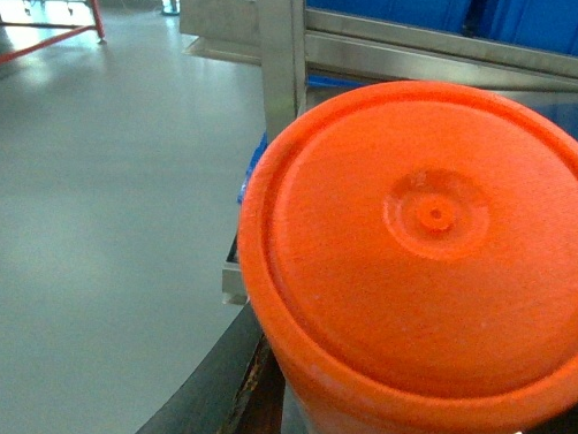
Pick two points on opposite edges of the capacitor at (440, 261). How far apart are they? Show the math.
True size: about 5.1 cm
Edges: (360, 89), (519, 431)
Apparent size = sqrt((519 - 360)^2 + (431 - 89)^2) = 377 px
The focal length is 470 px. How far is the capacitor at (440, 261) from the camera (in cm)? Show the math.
Depth = focal length * true size / apparent size = 470 * 5.1 / 377 = 6.4 cm
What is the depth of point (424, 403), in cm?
5.7
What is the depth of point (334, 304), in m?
0.06
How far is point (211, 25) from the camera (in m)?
0.70
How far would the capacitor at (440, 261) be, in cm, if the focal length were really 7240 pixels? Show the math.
Depth = focal length * true size / apparent size = 7240 * 5.1 / 377 = 97.9 cm
